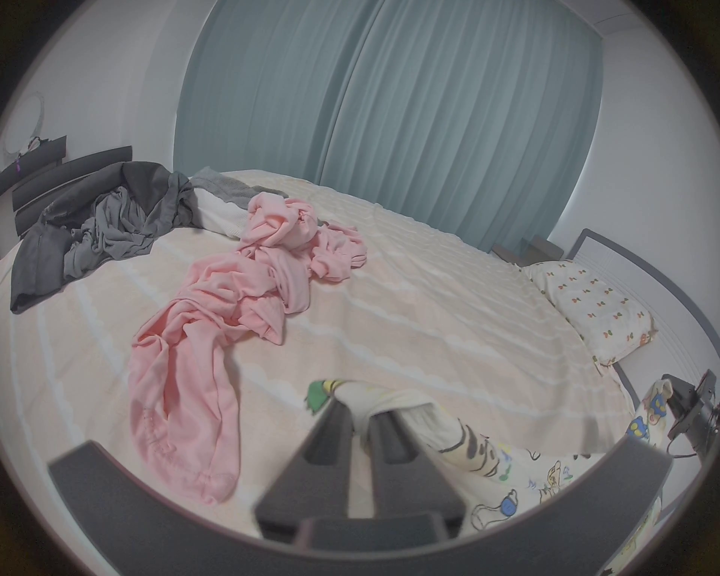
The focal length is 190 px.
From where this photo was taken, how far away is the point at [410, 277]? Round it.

about 37 cm

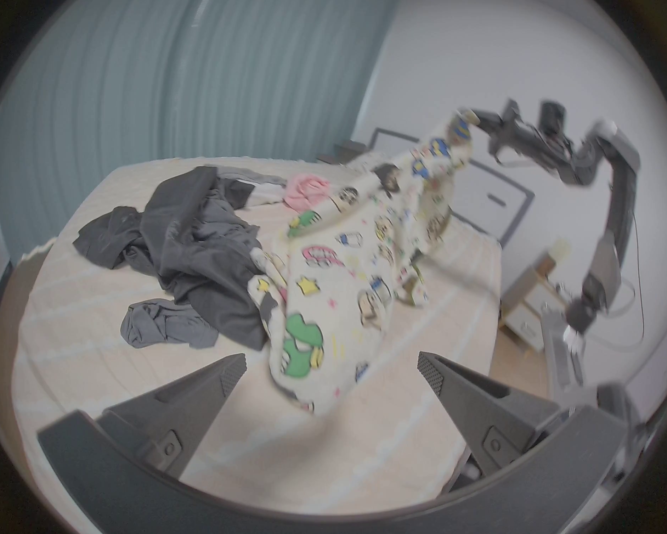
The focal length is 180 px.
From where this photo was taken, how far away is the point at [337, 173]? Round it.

about 117 cm

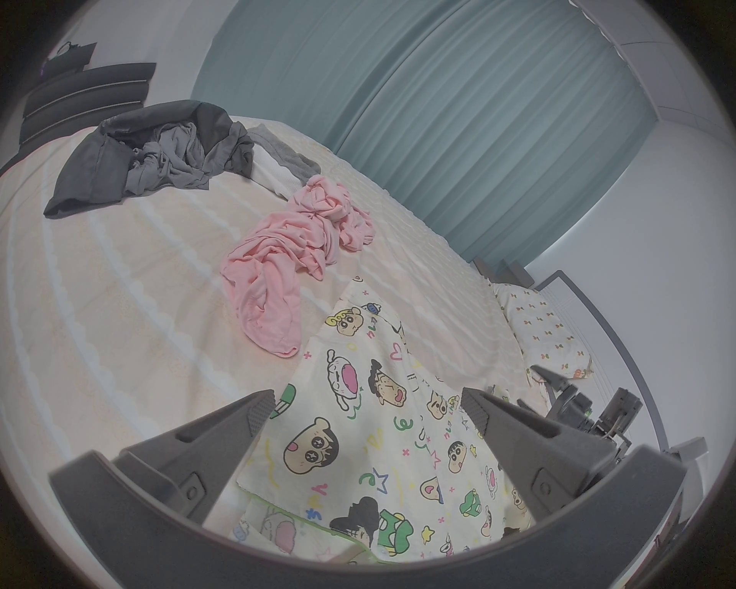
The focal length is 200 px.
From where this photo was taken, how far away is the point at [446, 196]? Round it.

about 121 cm

